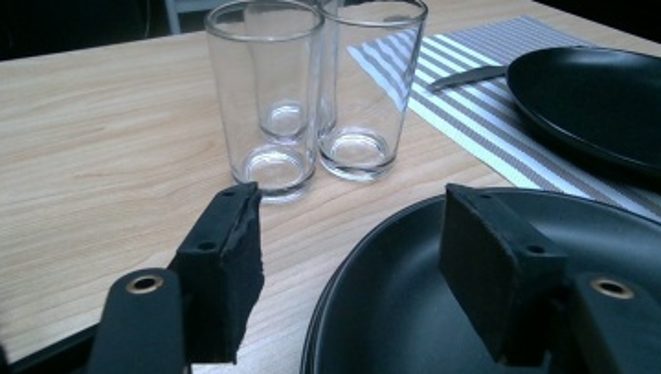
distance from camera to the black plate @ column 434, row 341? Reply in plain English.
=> The black plate @ column 434, row 341 is at a depth of 18.3 cm.
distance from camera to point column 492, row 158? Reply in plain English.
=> Point column 492, row 158 is at a depth of 30.8 cm.
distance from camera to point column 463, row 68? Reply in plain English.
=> Point column 463, row 68 is at a depth of 42.8 cm.
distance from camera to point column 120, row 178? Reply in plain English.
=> Point column 120, row 178 is at a depth of 27.0 cm.
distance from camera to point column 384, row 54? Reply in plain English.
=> Point column 384, row 54 is at a depth of 21.9 cm.
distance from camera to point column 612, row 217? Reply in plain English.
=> Point column 612, row 217 is at a depth of 21.4 cm.
